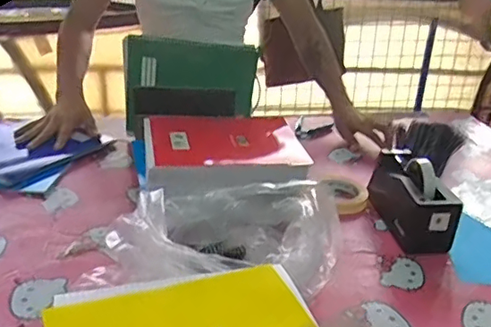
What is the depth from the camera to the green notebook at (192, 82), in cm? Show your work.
Opposite edges: (124, 84), (253, 84)
Actual size across the view ~ 25.9 cm
Size in the image = 253 - 124 = 129 px
Focal length ~ 550 px
Distance = focal length * actual size / size in the image = 550 * 25.9 / 129 = 110.4 cm
